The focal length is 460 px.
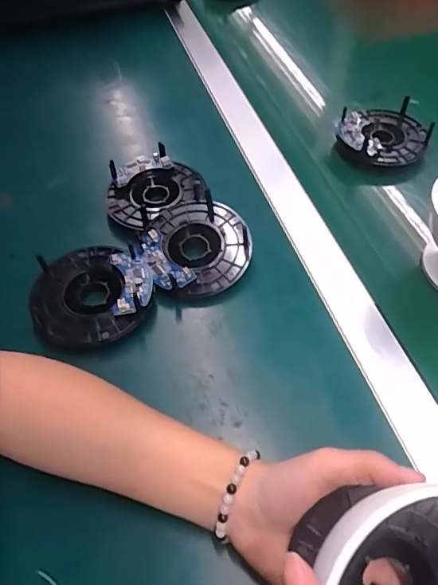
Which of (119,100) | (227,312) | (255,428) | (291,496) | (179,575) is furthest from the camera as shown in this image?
(119,100)

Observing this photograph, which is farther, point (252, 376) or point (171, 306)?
point (171, 306)

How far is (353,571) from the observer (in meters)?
0.25

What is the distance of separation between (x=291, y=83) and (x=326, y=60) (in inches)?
21.81

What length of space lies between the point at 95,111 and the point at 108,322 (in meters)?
0.41

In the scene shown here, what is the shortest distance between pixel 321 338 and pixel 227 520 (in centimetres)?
16.6

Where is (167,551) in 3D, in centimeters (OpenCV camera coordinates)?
(-3.3, 16.7, 29.5)

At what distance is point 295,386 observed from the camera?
0.35 metres

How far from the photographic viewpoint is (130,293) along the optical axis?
383mm

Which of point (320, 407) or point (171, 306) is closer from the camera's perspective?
point (320, 407)

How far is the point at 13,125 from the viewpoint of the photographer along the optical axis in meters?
0.79

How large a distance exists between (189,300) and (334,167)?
0.830ft

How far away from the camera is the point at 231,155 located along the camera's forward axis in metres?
0.51

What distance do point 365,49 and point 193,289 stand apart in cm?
80.5

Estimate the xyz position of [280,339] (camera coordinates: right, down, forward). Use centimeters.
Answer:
(5.2, 4.0, 38.1)

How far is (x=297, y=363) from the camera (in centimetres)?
36.6

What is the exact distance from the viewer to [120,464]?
0.936ft

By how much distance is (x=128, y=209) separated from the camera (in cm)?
45.8

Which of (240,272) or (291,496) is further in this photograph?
(240,272)

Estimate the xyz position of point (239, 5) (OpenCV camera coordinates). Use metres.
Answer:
(0.035, -0.489, 0.782)

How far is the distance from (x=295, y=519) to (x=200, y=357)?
153mm

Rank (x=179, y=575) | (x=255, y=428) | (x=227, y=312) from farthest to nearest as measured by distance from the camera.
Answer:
(x=227, y=312)
(x=255, y=428)
(x=179, y=575)

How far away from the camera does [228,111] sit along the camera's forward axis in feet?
3.92
